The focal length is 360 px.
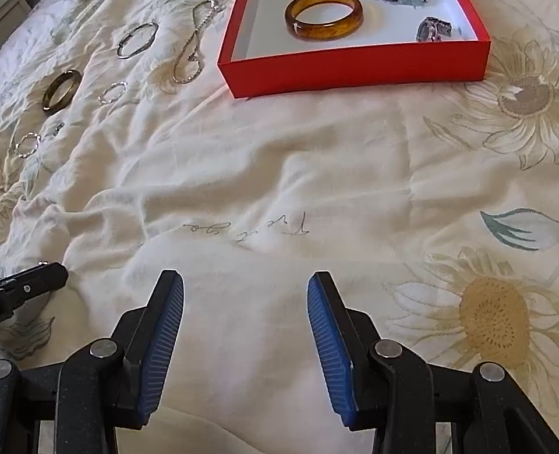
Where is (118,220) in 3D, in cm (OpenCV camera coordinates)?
(-12.3, -0.3, 25.6)

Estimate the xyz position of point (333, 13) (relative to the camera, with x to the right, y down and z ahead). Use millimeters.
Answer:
(56, -201, 297)

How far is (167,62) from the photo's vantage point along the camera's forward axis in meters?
0.339

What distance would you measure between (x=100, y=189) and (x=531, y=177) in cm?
32.7

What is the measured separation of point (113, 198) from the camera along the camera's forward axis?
272mm

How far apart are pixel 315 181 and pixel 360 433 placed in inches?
5.55

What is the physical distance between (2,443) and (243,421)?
0.122 meters

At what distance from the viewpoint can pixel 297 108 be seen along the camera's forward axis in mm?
251

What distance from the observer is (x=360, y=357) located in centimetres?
8.1

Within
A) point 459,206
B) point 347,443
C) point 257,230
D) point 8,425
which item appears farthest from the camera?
point 257,230

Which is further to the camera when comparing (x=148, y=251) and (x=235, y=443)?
(x=148, y=251)

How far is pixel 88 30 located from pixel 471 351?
2.059 feet

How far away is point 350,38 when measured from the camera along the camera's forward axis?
27.7cm

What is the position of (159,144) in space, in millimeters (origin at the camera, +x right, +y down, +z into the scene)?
(-100, -69, 283)

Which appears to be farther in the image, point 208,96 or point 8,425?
point 208,96

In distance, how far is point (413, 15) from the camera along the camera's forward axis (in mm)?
272

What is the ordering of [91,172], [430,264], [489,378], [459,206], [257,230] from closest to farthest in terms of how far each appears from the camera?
1. [489,378]
2. [430,264]
3. [459,206]
4. [257,230]
5. [91,172]

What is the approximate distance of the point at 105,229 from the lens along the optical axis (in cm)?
25.6

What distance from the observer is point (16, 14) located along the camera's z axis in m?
1.417

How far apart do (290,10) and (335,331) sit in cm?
31.4

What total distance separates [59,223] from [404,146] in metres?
0.274

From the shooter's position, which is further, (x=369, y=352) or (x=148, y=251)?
(x=148, y=251)

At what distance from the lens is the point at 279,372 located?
0.154 metres
